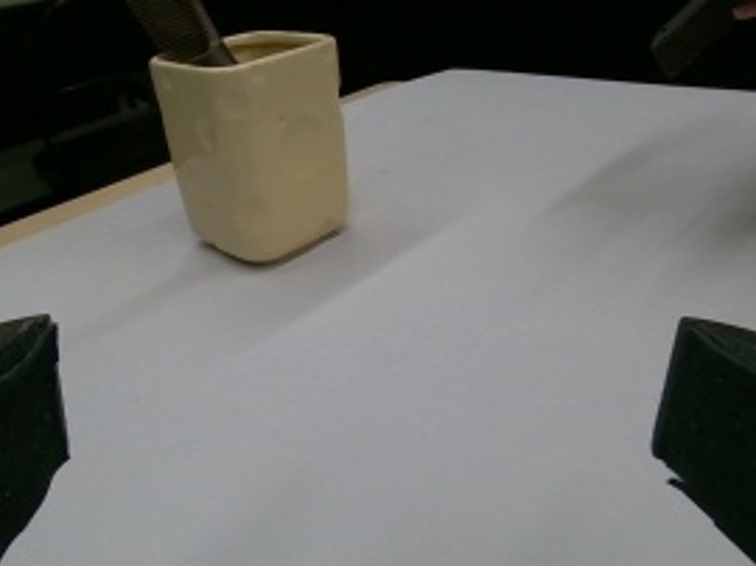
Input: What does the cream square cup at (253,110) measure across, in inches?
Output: about 4 inches
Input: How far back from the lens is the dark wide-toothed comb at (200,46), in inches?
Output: about 12 inches
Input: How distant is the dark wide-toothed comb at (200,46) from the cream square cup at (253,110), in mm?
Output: about 50 millimetres
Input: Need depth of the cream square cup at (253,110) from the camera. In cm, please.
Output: about 30 centimetres
